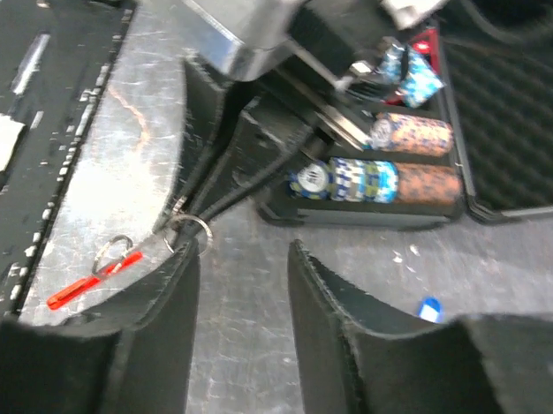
(1) does the gripper need to shift left to line up with the black case at pixel <534, 114>
A. No B. Yes
Solution: A.
(2) Would a 56 cm advance of the TCP along its approach vector fall short of the black case at pixel <534, 114>?
A. Yes B. No
Solution: B.
